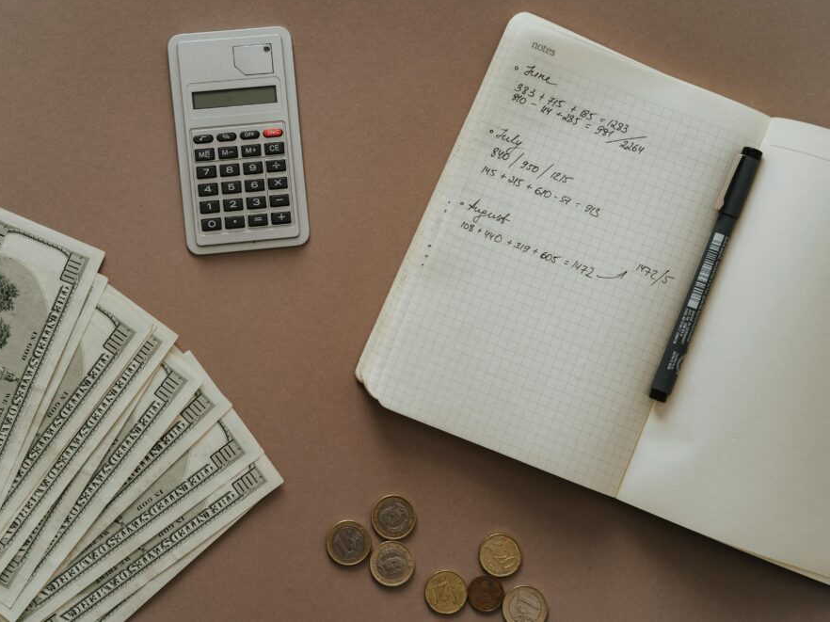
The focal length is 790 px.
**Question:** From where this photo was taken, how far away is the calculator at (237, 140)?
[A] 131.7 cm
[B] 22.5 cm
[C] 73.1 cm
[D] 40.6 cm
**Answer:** [D]

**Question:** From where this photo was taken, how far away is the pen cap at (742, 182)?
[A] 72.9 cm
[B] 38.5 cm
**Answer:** [B]

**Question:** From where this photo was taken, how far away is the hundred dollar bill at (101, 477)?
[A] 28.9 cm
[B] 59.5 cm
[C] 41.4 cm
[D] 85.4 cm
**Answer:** [C]

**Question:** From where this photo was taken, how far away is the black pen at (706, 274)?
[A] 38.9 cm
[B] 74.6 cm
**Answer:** [A]

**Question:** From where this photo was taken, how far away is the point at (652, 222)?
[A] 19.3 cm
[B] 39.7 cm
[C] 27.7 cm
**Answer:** [B]

